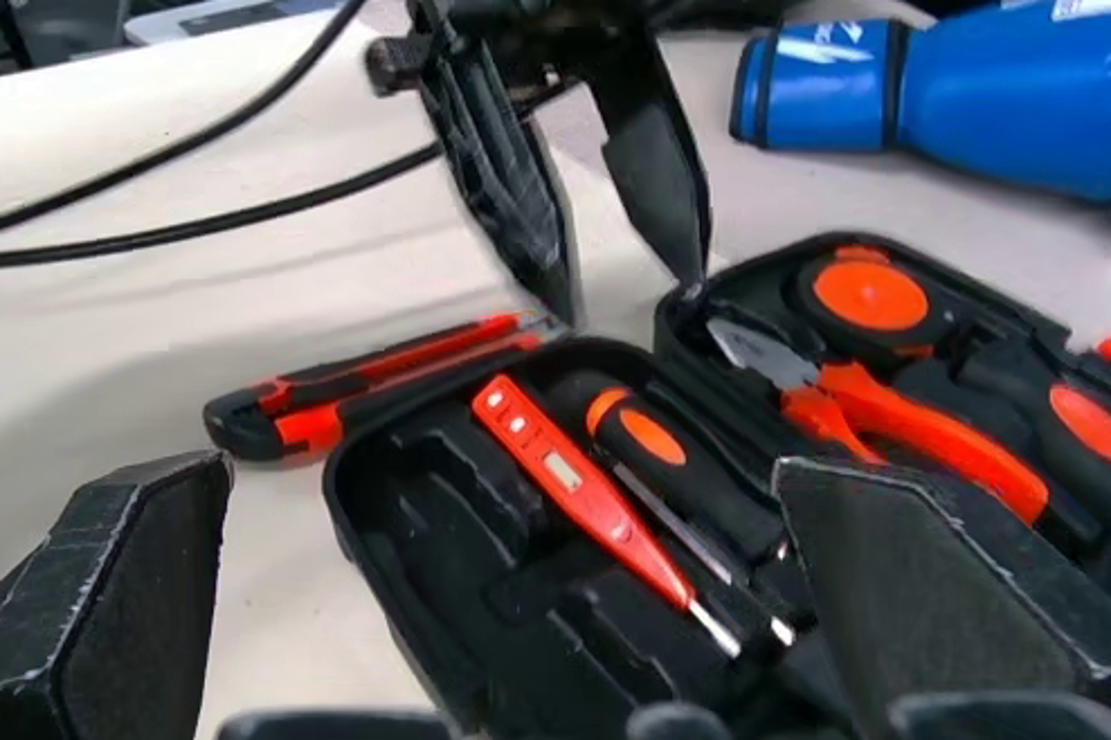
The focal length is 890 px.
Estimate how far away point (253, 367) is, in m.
0.362
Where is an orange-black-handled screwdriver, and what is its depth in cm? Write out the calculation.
Location: (504, 408)
Endpoints: (483, 388), (738, 652)
Size in pixels = √((738 - 483)² + (652 - 388)²) = 367 px
Actual size ≈ 12.2 cm
Depth = focal length × actual size / size in pixels = 890 × 12.2 / 367 = 29.6 cm
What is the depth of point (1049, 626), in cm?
5.9
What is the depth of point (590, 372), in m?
0.338
